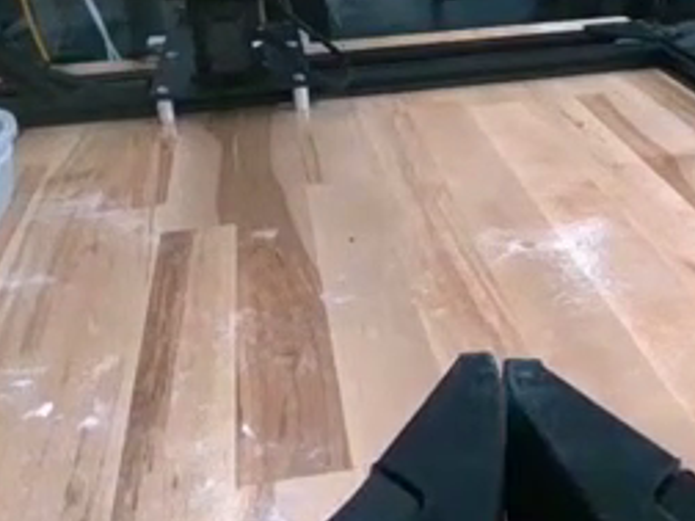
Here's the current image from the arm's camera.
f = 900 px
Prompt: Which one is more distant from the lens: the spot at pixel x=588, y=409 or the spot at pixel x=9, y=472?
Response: the spot at pixel x=9, y=472

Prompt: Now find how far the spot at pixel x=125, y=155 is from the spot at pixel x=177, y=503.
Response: roughly 37.6 cm

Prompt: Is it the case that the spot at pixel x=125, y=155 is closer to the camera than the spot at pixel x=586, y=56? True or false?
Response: true

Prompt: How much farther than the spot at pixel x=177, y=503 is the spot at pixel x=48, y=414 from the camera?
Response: roughly 5.6 cm

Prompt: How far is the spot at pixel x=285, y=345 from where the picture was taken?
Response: roughly 41.8 cm

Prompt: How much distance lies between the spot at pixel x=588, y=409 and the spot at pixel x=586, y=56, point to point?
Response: roughly 72.2 cm

